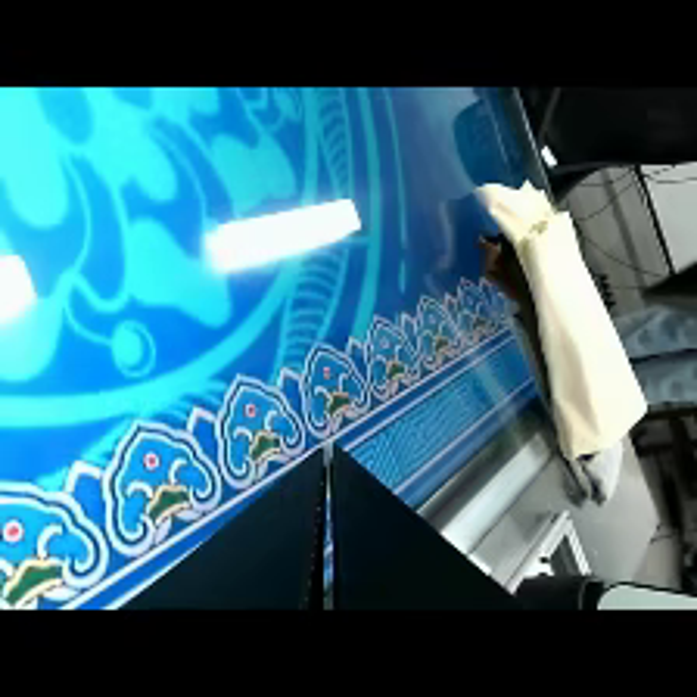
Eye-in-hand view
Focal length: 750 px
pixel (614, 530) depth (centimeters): 106.0
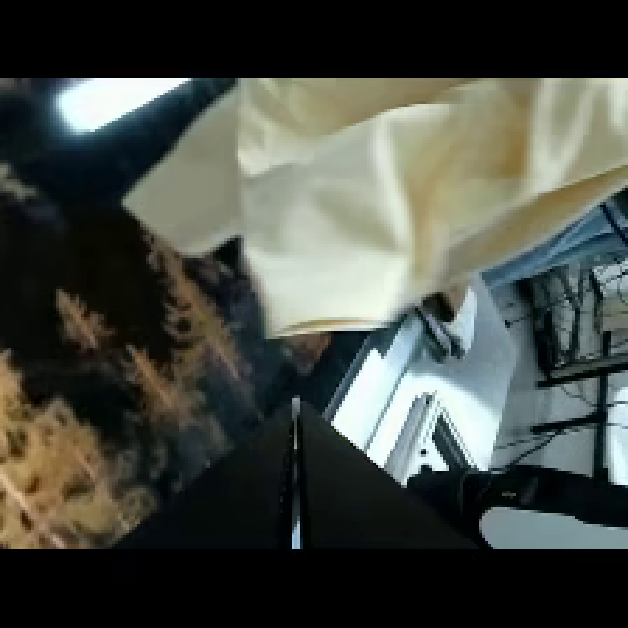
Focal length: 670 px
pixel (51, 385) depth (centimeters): 45.8
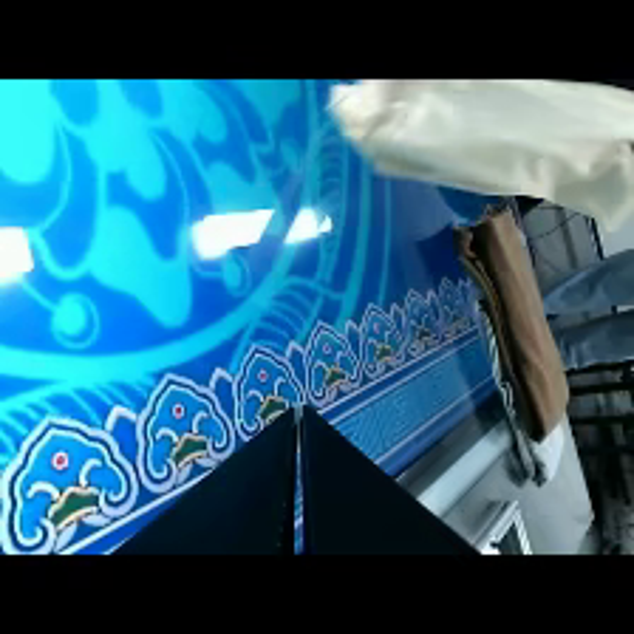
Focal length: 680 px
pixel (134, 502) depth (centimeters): 45.0
